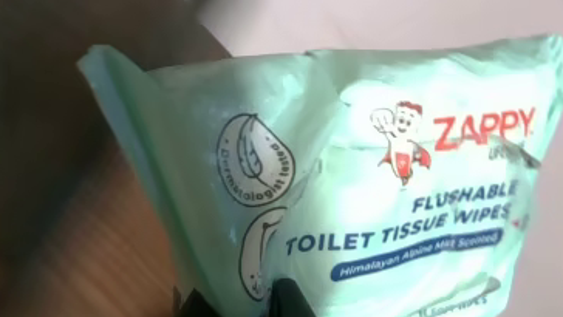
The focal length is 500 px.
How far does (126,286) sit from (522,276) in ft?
1.98

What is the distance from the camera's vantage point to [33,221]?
405mm

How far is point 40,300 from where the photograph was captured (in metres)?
0.40

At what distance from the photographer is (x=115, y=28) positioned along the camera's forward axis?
20.14 inches

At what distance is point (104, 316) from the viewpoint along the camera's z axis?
0.43m

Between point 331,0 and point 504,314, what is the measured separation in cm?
62.7

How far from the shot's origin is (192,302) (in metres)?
0.08

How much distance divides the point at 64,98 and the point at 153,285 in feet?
0.64

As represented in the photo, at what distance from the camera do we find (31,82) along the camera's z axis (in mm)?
430

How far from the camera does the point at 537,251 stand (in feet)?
2.42

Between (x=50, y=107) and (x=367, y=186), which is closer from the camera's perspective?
(x=367, y=186)

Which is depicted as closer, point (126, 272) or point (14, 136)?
point (14, 136)

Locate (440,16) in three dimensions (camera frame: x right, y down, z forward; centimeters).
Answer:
(16.1, -14.6, 52.2)

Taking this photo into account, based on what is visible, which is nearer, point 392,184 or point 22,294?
point 392,184

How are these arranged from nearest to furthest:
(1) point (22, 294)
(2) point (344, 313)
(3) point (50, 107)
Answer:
1. (2) point (344, 313)
2. (1) point (22, 294)
3. (3) point (50, 107)

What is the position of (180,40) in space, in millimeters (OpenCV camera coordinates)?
(-119, -138, 575)

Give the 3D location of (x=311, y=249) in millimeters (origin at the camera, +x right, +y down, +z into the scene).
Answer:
(6, 18, 101)

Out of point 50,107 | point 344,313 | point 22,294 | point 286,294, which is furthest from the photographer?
point 50,107

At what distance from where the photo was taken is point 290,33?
1.931ft

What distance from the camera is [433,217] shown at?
4.58 inches

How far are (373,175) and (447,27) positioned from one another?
46.9 centimetres
